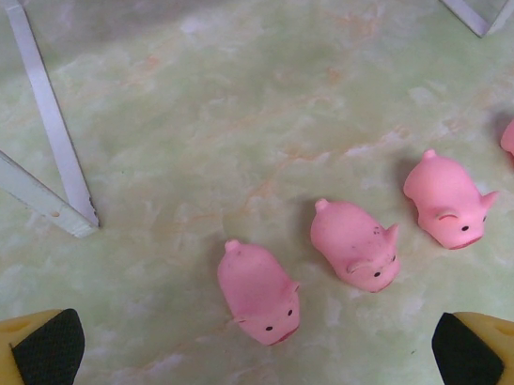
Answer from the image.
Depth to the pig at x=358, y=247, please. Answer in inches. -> Approximately 6.6 inches.
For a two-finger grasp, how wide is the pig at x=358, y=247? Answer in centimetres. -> Roughly 4.5 centimetres.
